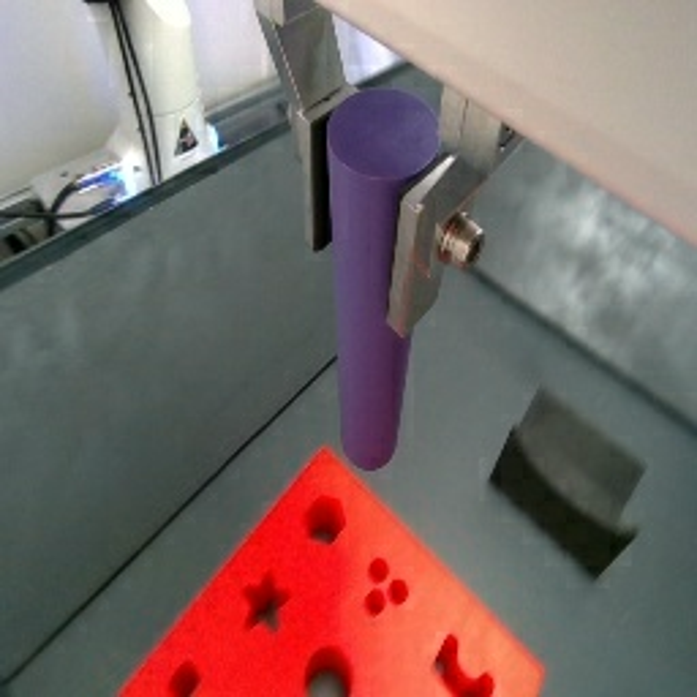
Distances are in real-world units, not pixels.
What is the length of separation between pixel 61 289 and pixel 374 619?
0.34 meters

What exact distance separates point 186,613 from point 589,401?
0.49 meters

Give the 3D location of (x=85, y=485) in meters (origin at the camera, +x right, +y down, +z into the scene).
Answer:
(-0.226, 0.090, 0.375)

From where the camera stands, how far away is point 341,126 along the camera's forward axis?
123mm

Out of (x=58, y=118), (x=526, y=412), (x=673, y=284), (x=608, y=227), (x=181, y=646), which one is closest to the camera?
(x=181, y=646)

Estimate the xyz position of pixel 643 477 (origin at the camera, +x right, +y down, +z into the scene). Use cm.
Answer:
(34.5, 10.7, 47.9)

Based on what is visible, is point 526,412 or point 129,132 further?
point 129,132

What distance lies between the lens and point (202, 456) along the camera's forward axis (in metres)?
0.44

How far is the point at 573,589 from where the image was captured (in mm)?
408

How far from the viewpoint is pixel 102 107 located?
2.429 feet

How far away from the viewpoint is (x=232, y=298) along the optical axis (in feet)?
1.51

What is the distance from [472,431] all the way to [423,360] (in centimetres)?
9.4

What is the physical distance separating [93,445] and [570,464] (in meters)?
0.49

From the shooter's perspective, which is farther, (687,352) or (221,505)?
(687,352)

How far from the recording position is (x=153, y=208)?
1.372 feet

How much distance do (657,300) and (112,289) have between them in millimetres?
633

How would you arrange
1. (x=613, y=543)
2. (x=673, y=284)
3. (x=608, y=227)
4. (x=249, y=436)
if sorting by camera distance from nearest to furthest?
(x=613, y=543) < (x=249, y=436) < (x=673, y=284) < (x=608, y=227)

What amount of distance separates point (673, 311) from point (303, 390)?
18.47 inches

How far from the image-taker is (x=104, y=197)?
0.61 metres

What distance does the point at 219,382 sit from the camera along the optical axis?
1.476ft

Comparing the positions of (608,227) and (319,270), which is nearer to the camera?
(319,270)

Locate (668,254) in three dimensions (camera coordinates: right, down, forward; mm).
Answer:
(418, -93, 538)

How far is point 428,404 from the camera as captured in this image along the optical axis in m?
0.52
